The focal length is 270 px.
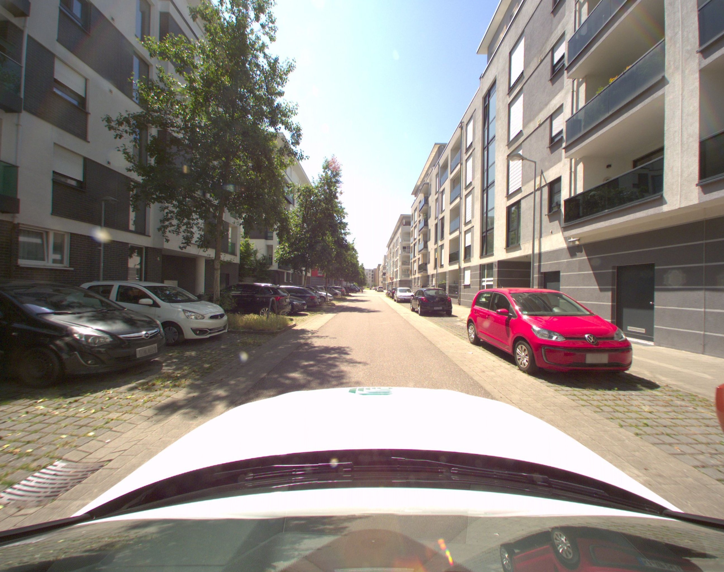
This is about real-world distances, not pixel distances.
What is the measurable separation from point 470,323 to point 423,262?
3145cm

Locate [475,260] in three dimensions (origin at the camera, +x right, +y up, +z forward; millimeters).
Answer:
(7654, 1650, 19163)

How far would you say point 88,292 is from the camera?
513cm

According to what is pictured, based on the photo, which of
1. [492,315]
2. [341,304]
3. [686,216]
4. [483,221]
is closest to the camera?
[492,315]

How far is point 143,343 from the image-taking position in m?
4.50

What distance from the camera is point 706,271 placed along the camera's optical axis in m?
6.01

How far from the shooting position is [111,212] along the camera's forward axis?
11.0 metres

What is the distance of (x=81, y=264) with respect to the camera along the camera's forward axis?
32.5 feet

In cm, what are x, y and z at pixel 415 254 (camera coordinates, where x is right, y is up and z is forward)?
(811, 493, 4579)

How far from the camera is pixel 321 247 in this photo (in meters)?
20.3

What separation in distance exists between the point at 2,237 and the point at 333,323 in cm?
1008

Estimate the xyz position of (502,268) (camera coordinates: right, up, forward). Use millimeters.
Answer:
(7902, 908, 15764)

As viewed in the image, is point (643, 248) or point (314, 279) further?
point (314, 279)

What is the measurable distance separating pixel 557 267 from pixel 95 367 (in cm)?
1350

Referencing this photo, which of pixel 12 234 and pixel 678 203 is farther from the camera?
pixel 12 234

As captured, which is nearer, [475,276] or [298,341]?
[298,341]

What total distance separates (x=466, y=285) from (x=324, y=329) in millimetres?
14552

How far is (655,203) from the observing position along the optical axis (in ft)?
21.6

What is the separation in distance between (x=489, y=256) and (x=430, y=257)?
1667 cm

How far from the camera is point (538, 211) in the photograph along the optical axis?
39.8 feet

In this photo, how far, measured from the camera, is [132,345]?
4.37 metres

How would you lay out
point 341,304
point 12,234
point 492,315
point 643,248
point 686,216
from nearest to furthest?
point 492,315
point 686,216
point 643,248
point 12,234
point 341,304

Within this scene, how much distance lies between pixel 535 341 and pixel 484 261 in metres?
14.2
